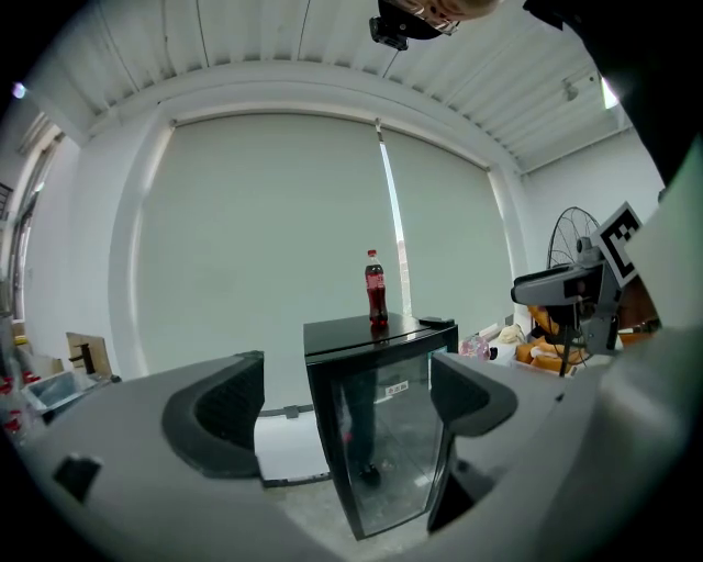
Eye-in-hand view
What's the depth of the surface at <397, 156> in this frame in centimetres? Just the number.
113.1
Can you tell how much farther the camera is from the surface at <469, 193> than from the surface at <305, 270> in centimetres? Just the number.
54.8
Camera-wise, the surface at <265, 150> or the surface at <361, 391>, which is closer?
surface at <361, 391>
